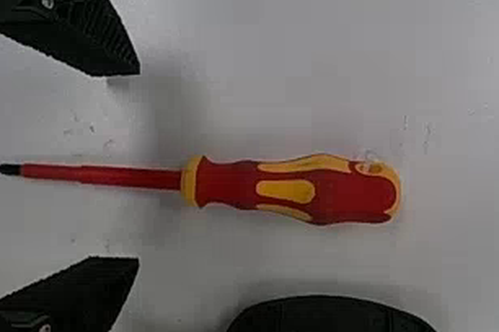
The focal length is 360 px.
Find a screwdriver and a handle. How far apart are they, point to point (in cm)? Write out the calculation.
Screwdriver: at (326, 189), depth: about 15.4 cm
Handle: at (322, 318), depth: about 17.3 cm
Offset in the image plane: about 6.5 cm
Depth offset = 17.3 - 15.4 = 1.9 cm
Straight-line distance = sqrt(offset in the image plane^2 + depth offset^2) = sqrt(6.5^2 + 1.9^2) = 6.8 cm
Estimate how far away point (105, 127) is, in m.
0.184
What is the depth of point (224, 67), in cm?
18.5
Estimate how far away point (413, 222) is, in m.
0.186
